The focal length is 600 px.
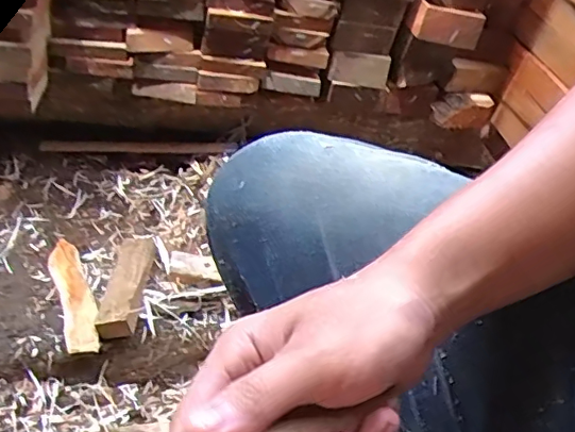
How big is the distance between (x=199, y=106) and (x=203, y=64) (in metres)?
0.095

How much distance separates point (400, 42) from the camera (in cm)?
117.1

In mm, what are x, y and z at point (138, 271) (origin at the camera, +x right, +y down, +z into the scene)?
(-263, 99, 1052)

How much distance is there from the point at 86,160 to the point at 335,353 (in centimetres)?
124.1

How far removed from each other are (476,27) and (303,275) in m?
0.959

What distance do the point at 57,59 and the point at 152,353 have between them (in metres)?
0.607

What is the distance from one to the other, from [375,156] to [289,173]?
56 millimetres

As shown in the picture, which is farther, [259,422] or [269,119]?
[269,119]

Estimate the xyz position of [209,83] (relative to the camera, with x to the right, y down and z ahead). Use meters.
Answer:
(-0.154, -0.263, 1.183)

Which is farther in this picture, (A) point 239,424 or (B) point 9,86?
(B) point 9,86

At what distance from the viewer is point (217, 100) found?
120.9cm

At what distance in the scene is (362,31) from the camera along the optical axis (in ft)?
3.785

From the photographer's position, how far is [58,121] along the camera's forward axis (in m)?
1.356

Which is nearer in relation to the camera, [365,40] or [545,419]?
[545,419]

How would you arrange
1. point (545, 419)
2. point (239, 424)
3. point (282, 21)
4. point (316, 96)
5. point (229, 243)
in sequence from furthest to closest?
point (316, 96)
point (282, 21)
point (229, 243)
point (545, 419)
point (239, 424)

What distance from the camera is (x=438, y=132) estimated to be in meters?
1.375

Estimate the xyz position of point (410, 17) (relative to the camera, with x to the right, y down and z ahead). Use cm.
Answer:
(23.4, -37.6, 113.1)

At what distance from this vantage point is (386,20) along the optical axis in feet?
3.722

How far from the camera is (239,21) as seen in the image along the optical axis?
44.29 inches

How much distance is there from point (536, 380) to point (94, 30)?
1.086 m

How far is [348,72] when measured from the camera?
1214 mm

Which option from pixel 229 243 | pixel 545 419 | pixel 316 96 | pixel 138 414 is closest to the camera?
pixel 545 419

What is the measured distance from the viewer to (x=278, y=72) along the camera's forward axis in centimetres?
118.0
